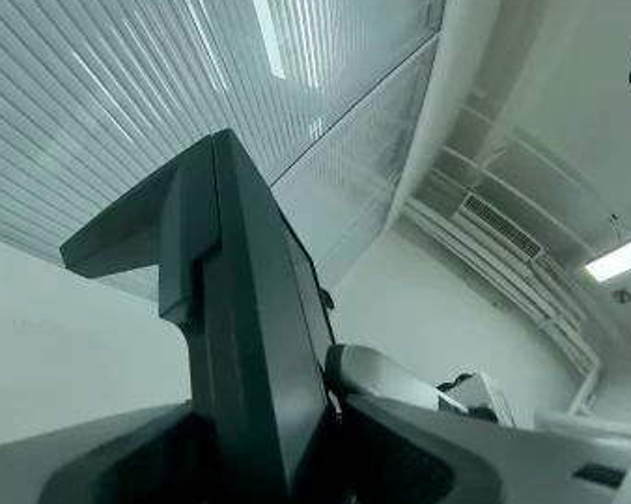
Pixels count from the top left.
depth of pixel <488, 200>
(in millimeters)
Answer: 2931 millimeters
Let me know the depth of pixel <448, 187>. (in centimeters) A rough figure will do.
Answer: 303 centimeters
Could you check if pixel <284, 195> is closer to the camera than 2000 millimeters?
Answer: yes
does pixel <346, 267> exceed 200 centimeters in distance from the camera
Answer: yes
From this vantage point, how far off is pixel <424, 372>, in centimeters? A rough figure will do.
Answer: 275 centimeters
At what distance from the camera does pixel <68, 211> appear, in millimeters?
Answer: 375 millimeters
